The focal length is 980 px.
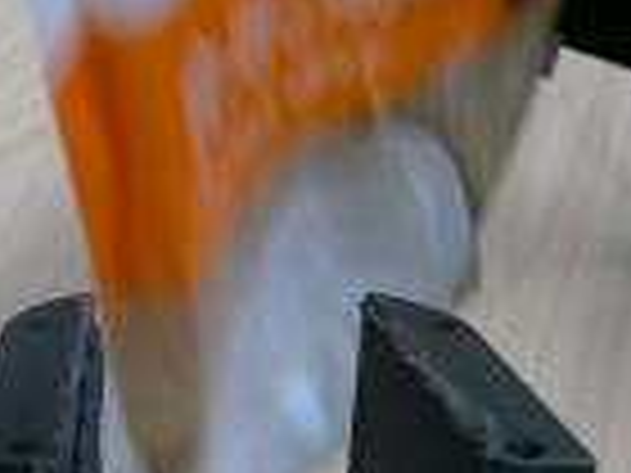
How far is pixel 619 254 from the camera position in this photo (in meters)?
0.383

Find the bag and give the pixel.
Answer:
(317, 92)

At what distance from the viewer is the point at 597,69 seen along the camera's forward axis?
0.501m

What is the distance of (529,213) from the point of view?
38.8 centimetres

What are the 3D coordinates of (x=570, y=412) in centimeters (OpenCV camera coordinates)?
(7.5, 5.4, 30.8)

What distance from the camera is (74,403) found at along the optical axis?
84 mm

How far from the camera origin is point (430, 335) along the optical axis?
0.099 m

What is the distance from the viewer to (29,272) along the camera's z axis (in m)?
0.292

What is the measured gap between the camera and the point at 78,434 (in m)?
0.083

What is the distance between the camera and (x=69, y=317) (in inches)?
4.02
